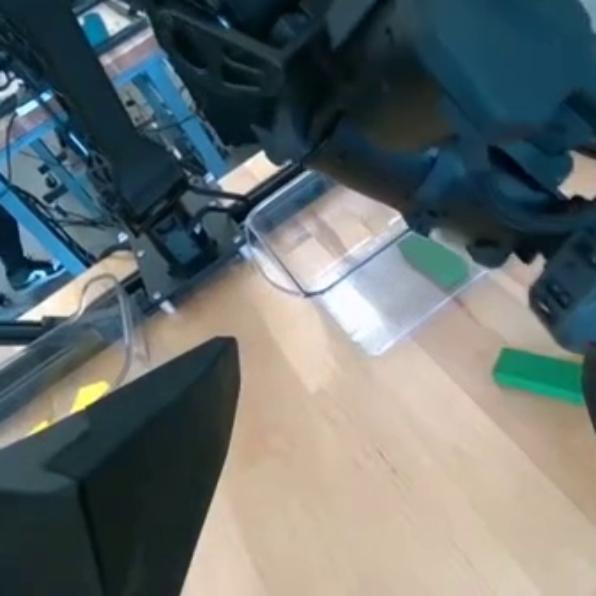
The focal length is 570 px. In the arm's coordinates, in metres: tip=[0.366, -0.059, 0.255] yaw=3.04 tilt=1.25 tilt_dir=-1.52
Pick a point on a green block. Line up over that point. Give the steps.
Green block: at (435, 260)
Where the gripper would land: below the image
Error right in the image ≈ -0.043 m
Error up in the image ≈ 0.321 m
Image right, in the arm's axes = (cos(yaw), sin(yaw)) = (cos(3.04), sin(3.04)) = (-0.995, 0.101)
Image up, in the arm's axes = (-sin(yaw), cos(yaw)) = (-0.101, -0.995)
Move = error right × image right + error up × image up = -0.043 × (-0.995, 0.101) + 0.321 × (-0.101, -0.995) = (0.010, -0.324) m
Target = tip + move = (0.366, -0.059) + (0.010, -0.324) = (0.376, -0.383) m
Distance to move = √(0.010² + (-0.324)²) = 0.324 m
Already lined up (within 0.02 m)? 0.324 ≥ 0.02, so no
